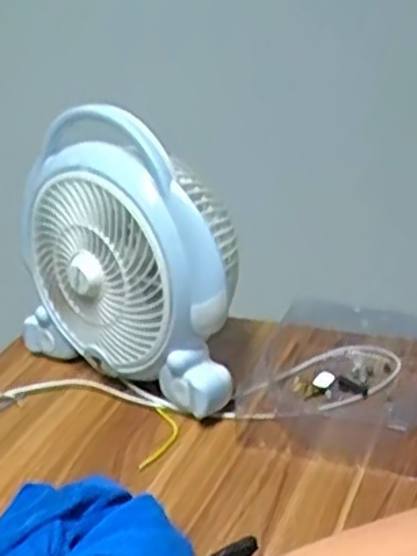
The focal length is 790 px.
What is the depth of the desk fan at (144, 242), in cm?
77.1
